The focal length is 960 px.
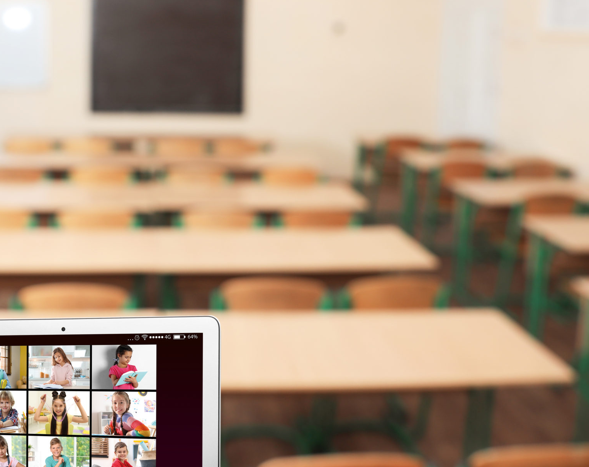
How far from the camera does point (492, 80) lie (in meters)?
9.55

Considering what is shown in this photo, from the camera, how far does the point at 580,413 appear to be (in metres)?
3.99

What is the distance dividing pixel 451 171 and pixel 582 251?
8.10ft

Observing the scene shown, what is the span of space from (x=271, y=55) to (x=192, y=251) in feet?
21.7

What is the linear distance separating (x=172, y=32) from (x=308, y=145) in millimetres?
1968

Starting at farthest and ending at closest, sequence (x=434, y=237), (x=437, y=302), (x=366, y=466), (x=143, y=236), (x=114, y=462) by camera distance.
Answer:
(x=434, y=237) → (x=143, y=236) → (x=437, y=302) → (x=366, y=466) → (x=114, y=462)

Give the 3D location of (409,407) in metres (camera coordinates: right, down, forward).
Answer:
(0.53, 0.80, 4.46)

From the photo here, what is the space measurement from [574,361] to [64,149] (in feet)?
16.4

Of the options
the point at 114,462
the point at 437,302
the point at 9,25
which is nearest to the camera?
the point at 114,462

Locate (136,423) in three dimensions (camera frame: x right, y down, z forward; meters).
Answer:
(-0.16, 0.19, 0.96)

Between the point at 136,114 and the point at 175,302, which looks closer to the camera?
the point at 175,302

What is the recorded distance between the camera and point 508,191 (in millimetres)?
6173

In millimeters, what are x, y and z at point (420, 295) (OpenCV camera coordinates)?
(499, 247, 3830)

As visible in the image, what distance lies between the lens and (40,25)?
10.3 meters

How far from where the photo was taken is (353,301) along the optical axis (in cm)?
376

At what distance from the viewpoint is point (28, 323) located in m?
0.97

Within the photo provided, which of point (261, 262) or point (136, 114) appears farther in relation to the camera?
point (136, 114)

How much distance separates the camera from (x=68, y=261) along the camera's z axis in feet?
13.4

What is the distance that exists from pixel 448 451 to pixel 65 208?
100 inches

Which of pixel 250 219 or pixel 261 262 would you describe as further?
pixel 250 219

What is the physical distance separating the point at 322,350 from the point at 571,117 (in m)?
5.25

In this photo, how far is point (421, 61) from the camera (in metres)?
10.9

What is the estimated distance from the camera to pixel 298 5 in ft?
34.8
